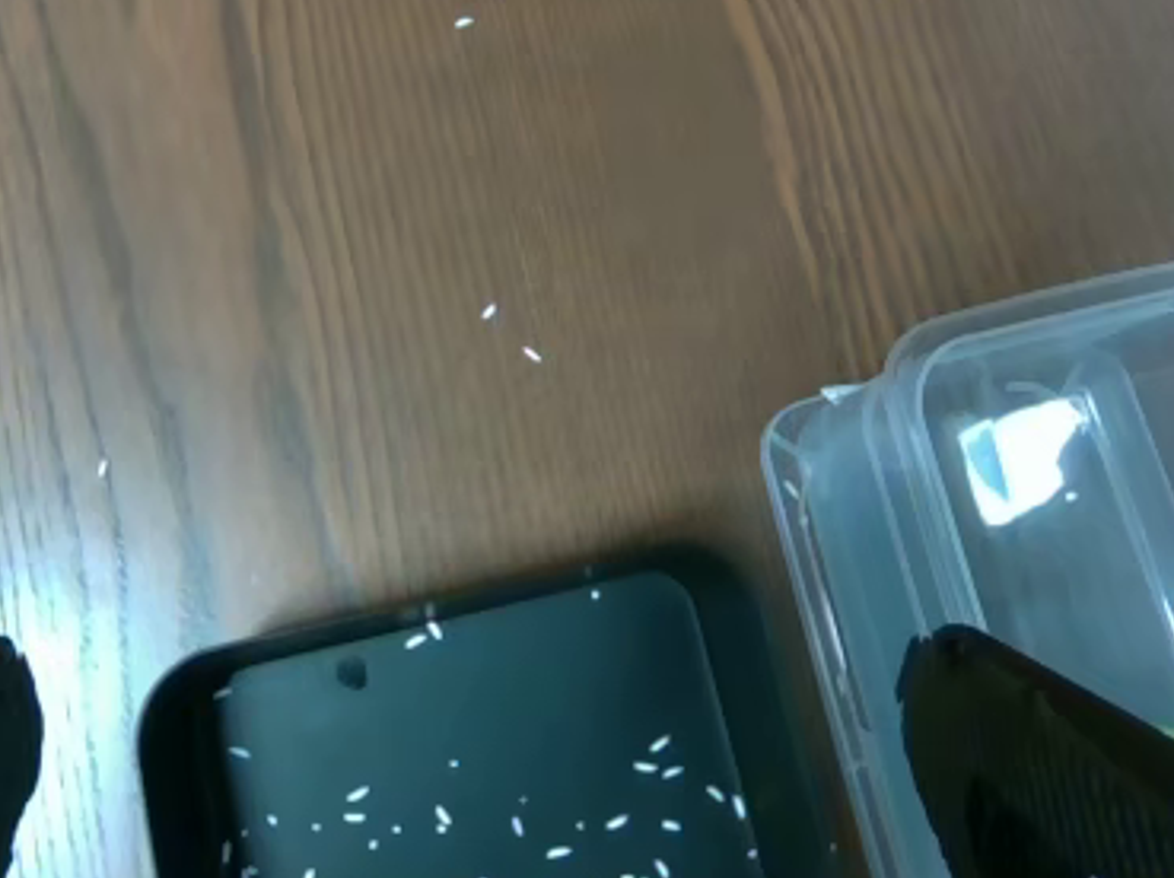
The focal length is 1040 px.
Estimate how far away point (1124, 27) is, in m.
0.406
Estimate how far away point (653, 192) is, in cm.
37.6
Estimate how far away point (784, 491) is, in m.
0.353
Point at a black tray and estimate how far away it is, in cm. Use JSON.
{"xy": [408, 749], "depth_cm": 32.7}
